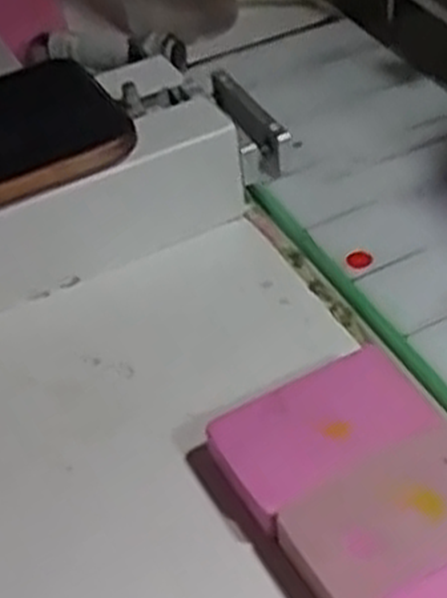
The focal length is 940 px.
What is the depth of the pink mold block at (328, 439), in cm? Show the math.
Edge pixels: (231, 484), (400, 370)
Physical size ≈ 6.9 cm
Apparent size = √((400 − 231)² + (484 − 370)²) = 204 px
Depth = focal length × physical size / apparent size = 940 × 6.9 / 204 = 31.8 cm
